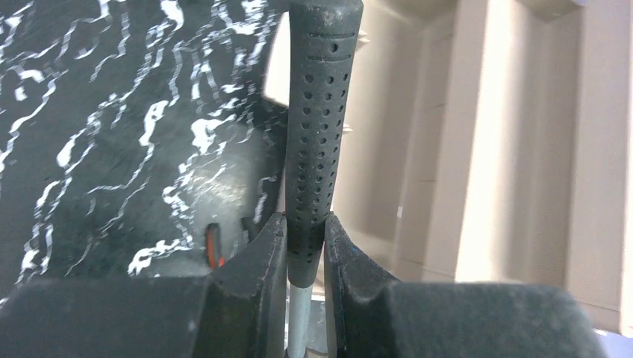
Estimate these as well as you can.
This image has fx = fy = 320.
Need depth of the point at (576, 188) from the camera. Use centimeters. Estimated at 32.3 centimeters.
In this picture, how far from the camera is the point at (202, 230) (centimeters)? 35.5 centimeters from the camera.
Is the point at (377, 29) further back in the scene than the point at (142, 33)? Yes.
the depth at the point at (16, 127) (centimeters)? I'd say 29.2 centimeters.
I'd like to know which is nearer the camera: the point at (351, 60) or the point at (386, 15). I'd say the point at (351, 60).
